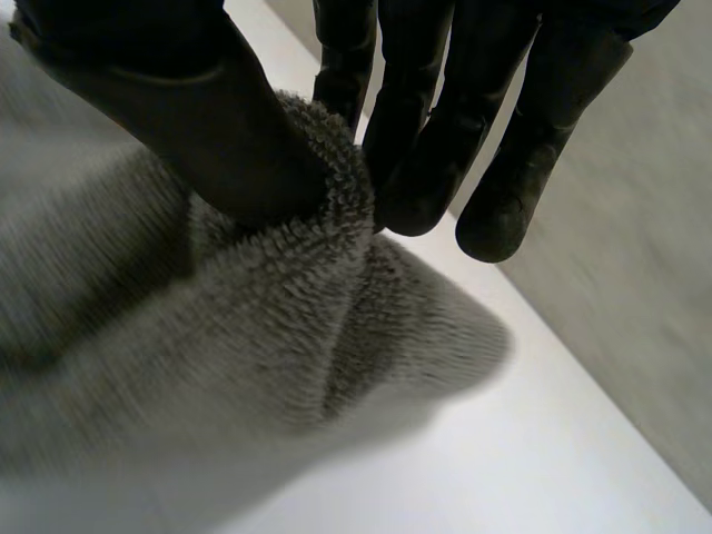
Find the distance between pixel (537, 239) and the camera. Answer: 59.2 cm.
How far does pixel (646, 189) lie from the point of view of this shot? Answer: 51.7 cm.
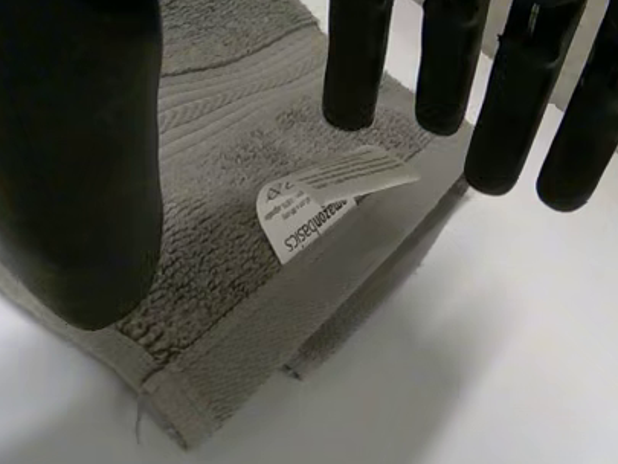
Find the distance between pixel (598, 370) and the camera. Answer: 22.8 cm.
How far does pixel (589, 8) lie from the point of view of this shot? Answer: 56.6 cm.
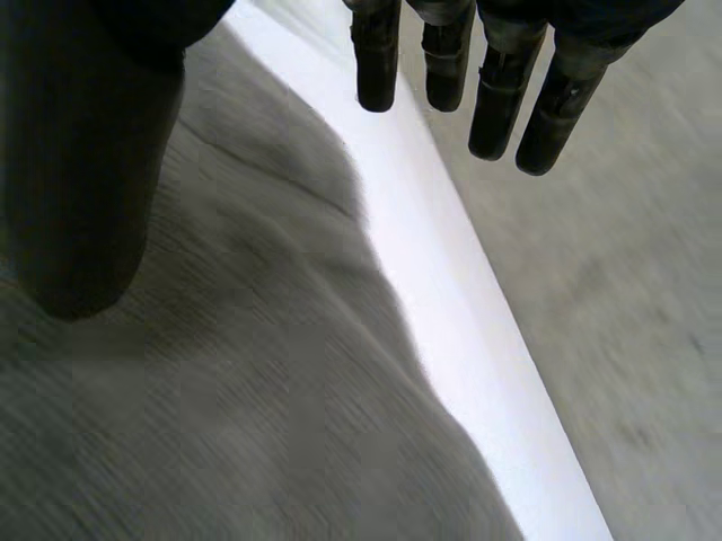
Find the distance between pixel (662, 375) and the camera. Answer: 48.9 cm.
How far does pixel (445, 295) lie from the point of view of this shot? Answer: 40.6 cm.
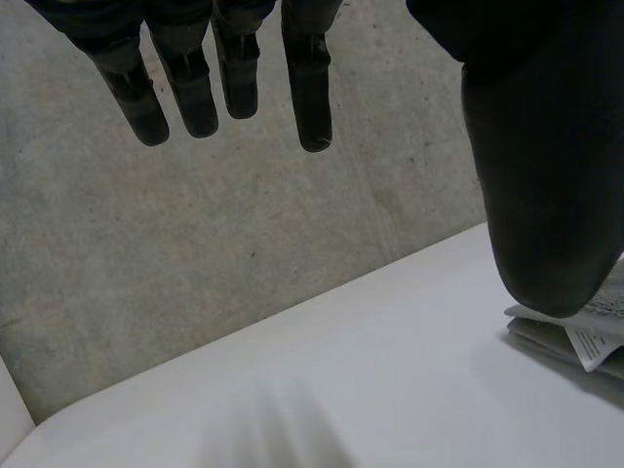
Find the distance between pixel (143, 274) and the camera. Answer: 55.3 cm.
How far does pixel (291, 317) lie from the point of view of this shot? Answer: 54.9 cm.
